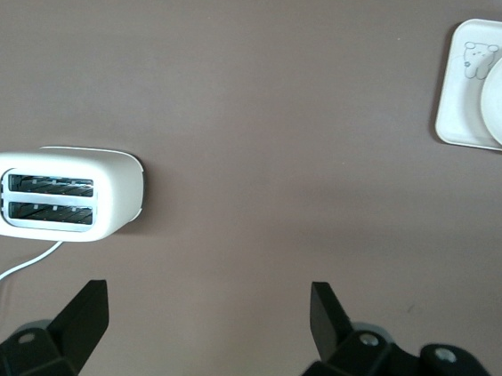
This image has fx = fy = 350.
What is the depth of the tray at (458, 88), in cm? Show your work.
Actual size ≈ 22.8 cm
Opposite edges: (472, 147), (475, 19)
Apparent size = sqrt((475 - 472)^2 + (147 - 19)^2) = 128 px
Distance = focal length * actual size / apparent size = 350 * 22.8 / 128 = 62.3 cm
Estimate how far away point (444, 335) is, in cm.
66.9
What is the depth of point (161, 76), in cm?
63.9
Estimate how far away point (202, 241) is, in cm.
66.6
